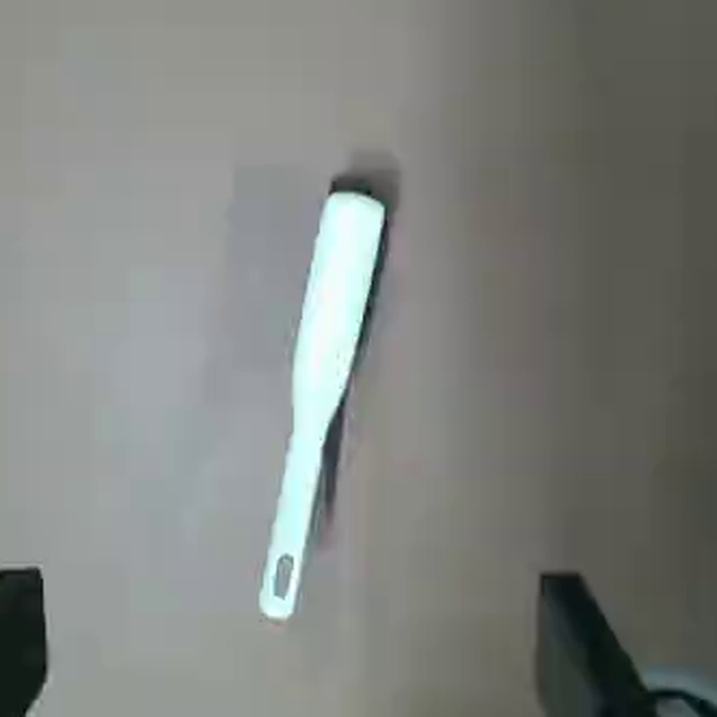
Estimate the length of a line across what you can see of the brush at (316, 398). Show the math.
Physical size ≈ 30.8 cm
Edges: (273, 619), (358, 193)
Size in pixels = sqrt((358 - 273)^2 + (619 - 193)^2) = 434 px
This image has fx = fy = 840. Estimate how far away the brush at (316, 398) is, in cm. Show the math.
Depth = focal length * physical size / size in pixels = 840 * 30.8 / 434 = 59.6 cm
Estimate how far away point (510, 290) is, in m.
0.585
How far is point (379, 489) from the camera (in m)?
0.612
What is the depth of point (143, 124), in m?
0.570
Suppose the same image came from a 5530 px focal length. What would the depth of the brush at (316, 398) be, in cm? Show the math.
Depth = focal length * physical size / size in pixels = 5530 * 30.8 / 434 = 392.5 cm
